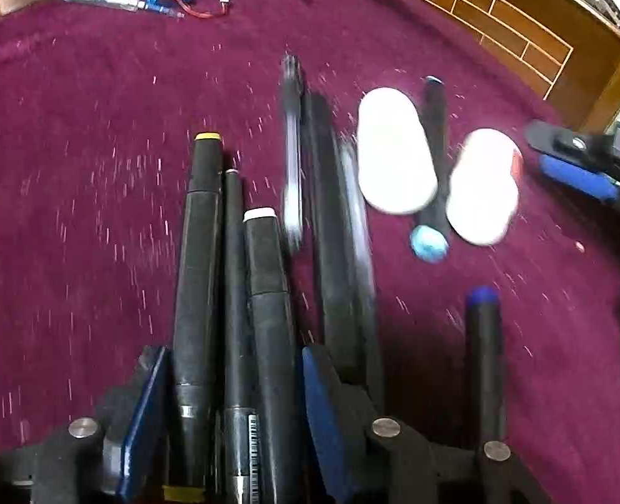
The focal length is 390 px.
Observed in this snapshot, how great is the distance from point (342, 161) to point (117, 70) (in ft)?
0.494

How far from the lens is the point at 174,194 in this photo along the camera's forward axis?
15.7 centimetres

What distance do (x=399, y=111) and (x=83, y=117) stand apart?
16.3cm

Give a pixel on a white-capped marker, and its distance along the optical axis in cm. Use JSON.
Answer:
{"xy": [275, 346], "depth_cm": 10.8}

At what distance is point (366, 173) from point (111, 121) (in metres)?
0.131

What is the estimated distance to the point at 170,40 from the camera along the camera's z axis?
0.225 meters

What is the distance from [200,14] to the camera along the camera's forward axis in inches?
9.81

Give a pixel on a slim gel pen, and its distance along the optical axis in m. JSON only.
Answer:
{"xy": [237, 321], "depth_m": 0.115}

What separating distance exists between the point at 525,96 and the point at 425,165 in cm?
21.1

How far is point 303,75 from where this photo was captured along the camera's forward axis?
0.739 ft

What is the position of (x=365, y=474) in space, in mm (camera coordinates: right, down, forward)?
(13, 42, 65)

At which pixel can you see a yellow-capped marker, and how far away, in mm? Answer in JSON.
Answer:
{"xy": [198, 296], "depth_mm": 117}

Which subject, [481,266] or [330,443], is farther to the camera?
[481,266]

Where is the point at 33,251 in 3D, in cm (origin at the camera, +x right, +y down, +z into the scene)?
(-11.1, -0.1, 12.7)

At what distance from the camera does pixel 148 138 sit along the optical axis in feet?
0.562

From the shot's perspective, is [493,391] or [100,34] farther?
[100,34]

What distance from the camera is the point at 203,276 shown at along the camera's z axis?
12.1 centimetres

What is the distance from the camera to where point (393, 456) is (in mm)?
68

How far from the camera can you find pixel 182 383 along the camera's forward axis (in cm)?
9.9

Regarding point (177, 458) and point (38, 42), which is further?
point (38, 42)

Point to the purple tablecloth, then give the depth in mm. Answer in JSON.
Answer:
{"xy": [34, 196], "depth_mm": 141}
